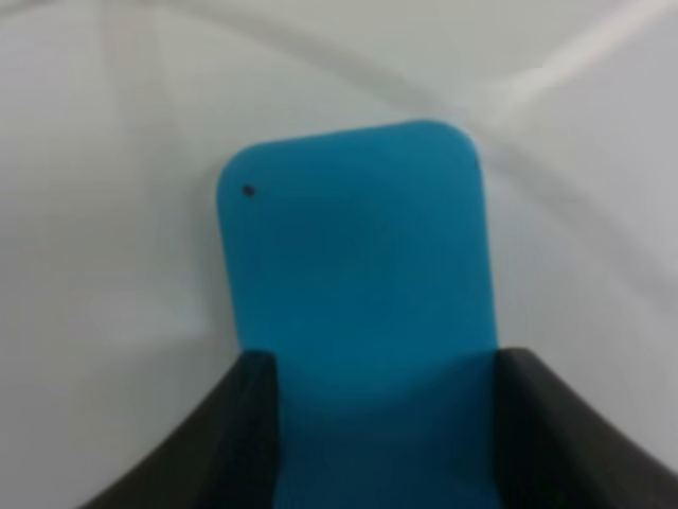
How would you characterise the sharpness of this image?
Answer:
The image is rather soft and blurry, with little fine detail visible.
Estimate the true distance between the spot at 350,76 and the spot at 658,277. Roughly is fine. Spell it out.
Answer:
Three inches.
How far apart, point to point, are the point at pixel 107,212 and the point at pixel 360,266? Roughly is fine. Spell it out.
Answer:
Two inches.
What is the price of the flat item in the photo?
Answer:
The photo cannot show its price.
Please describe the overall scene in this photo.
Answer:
A flat blue object with rounded corners and a small dark spot near one corner lies between two dark gripper fingers. Behind it is a pale, whitish-grey surface crossed by soft, blurred bands of shadow and light.
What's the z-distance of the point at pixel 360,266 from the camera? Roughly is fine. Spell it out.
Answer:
Five inches.
